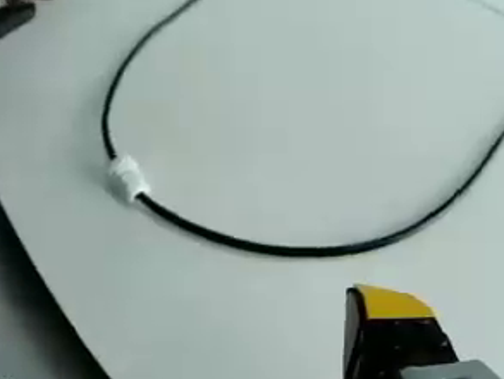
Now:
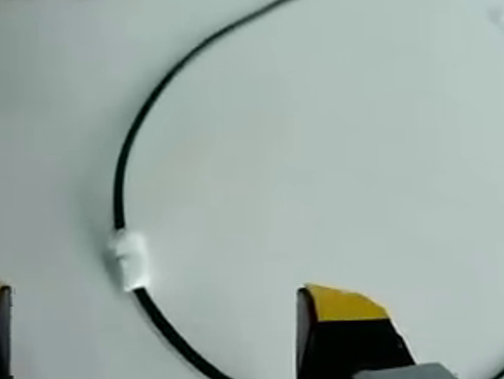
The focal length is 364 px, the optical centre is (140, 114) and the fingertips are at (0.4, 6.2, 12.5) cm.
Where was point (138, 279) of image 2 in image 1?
[137, 188]
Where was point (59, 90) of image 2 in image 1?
[40, 93]
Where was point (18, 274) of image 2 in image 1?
[41, 218]
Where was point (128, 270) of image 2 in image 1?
[128, 183]
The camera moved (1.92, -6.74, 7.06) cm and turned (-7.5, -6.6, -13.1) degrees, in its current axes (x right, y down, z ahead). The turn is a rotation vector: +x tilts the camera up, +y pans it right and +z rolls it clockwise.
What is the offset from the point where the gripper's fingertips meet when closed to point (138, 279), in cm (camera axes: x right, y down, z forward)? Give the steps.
In image 1: (137, 188)
Lens distortion: too large to triangulate
Estimated depth: about 17.3 cm
Right of the camera: about -0.1 cm
Down from the camera: about 8.5 cm
From the fingertips = (right, down, depth) - fingertips = (-0.1, 8.5, 17.3) - (0.4, 6.2, 12.5) = (-0.5, 2.3, 4.8) cm
Between the fingers? no
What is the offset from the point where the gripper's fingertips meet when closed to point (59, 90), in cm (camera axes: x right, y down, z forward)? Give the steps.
In image 1: (40, 93)
Lens distortion: small
With the camera's turn undone = (40, 93) rotated by (7.5, 6.6, 13.1) degrees = (95, 29)
Parallax in y = 29 - 90 = -61 px
Pixels from centre = 29 - 114 = -85 px
Depth = (focal length * move down - pixels from centre * move ahead) / parallax = (364 * (-6.74) - (-85) * 7.06) / (-61) = (-2453.36 - (-600.1)) / (-61) = -1853.26 / (-61) = 30.4 cm
Right of the camera: about -6.9 cm
Down from the camera: about -2.0 cm
From the fingertips = (right, down, depth) - fingertips = (-6.9, -2.0, 30.4) - (0.4, 6.2, 12.5) = (-7.3, -8.2, 17.9) cm
Between the fingers? no
